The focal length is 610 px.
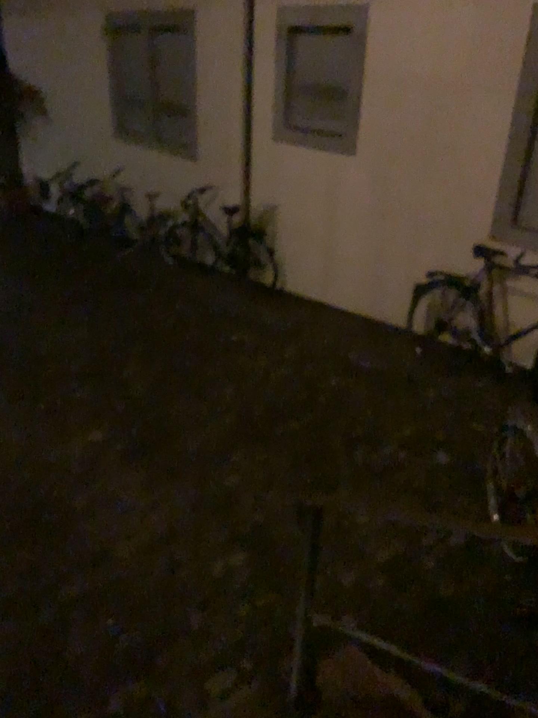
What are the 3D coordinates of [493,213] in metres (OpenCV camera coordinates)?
(1.64, -1.00, 4.42)

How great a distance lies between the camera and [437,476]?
11.2 feet

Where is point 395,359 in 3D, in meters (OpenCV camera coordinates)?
(1.02, 0.06, 4.85)

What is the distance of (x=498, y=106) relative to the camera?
164 inches

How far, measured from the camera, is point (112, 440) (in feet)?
12.6

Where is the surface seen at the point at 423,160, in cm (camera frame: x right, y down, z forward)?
(121, -148, 472)

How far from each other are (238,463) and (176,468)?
1.19ft

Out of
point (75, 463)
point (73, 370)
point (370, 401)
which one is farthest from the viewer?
point (73, 370)

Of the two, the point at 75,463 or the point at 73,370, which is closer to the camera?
the point at 75,463

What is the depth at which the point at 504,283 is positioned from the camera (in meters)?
4.52

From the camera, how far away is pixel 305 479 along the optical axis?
3451mm

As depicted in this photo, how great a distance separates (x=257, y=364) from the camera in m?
4.81

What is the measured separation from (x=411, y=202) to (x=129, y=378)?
2.64 meters

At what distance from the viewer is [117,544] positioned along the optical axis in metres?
2.96

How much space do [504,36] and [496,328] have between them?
2.02 meters

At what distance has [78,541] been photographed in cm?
297

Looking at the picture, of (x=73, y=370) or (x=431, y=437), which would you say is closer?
(x=431, y=437)

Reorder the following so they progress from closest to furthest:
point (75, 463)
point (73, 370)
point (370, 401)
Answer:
point (75, 463), point (370, 401), point (73, 370)

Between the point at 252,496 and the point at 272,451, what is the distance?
0.46 metres

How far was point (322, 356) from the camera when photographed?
495 centimetres

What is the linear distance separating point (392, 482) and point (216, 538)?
1040 millimetres

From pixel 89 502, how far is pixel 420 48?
392 cm

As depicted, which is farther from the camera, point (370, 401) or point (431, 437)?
point (370, 401)
